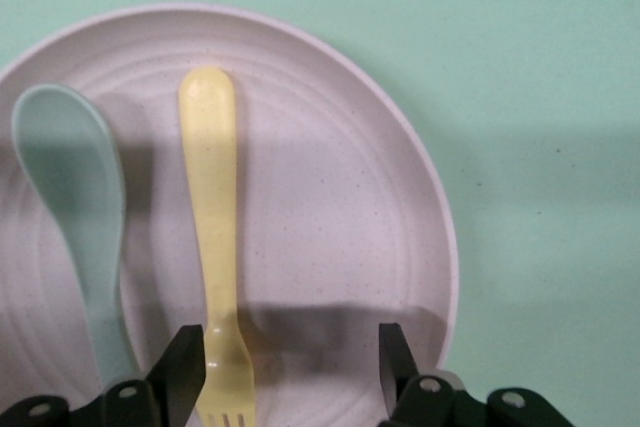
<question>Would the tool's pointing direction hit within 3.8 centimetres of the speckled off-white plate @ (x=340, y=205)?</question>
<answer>no</answer>
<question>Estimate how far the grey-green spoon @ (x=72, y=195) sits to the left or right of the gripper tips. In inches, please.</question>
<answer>left 3.3 inches</answer>
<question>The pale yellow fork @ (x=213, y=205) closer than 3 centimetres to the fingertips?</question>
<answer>no</answer>
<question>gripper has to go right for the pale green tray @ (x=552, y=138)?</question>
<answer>yes</answer>
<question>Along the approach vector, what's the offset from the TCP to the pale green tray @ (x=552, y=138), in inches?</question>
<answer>roughly 0.6 inches</answer>
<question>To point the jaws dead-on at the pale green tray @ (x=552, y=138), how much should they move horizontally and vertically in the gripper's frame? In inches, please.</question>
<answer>right 4.1 inches; up 3.0 inches</answer>
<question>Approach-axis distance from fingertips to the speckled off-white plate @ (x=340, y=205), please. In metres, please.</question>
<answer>roughly 0.018 metres</answer>
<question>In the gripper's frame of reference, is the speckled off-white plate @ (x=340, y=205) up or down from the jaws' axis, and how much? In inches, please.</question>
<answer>up 1.9 inches</answer>
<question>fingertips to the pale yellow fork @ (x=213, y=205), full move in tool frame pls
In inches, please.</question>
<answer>left 1.2 inches; up 2.0 inches; forward 0.4 inches</answer>
